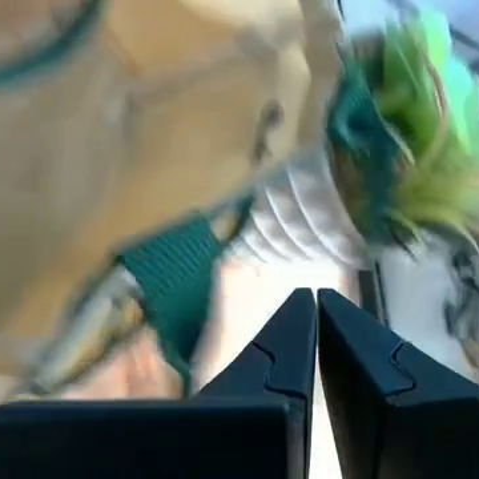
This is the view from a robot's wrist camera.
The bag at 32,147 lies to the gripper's left.
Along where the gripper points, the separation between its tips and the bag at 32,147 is 13cm.
